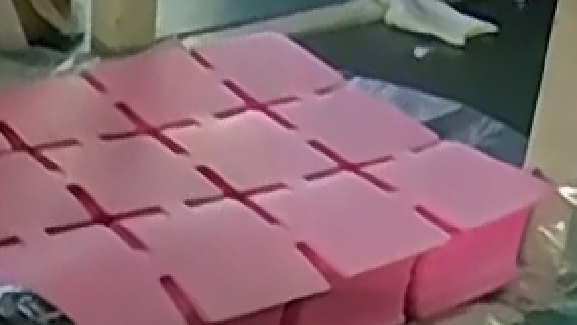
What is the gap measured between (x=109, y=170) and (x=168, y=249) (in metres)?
0.102

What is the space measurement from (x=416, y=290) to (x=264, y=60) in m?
0.291

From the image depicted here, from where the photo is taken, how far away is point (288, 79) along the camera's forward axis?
2.963 ft

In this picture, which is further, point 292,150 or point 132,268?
point 292,150

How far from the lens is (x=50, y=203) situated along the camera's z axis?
2.147 feet

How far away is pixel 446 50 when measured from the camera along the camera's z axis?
1.198m

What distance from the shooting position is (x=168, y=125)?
784mm

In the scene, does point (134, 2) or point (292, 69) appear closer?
point (292, 69)

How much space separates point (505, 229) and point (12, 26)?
0.501 m

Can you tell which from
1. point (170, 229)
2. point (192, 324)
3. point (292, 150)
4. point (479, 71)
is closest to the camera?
point (192, 324)

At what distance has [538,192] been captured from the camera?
0.685 m

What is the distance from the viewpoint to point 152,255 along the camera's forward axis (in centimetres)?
60.4

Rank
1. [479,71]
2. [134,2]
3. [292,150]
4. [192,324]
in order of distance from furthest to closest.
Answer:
[479,71] → [134,2] → [292,150] → [192,324]

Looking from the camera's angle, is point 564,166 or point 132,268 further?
point 564,166

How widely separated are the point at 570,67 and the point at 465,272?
0.148 m

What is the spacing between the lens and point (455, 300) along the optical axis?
2.268 ft

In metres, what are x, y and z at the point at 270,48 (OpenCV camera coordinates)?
(-0.013, -0.087, 0.902)

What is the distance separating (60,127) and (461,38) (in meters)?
0.556

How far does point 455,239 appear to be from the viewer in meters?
0.658

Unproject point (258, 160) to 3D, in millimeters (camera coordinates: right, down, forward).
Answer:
(-19, -1, 757)

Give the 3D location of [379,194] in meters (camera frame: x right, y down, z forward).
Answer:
(0.053, 0.018, 0.688)

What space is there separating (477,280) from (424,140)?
12.3cm

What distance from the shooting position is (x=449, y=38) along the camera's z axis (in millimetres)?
1210
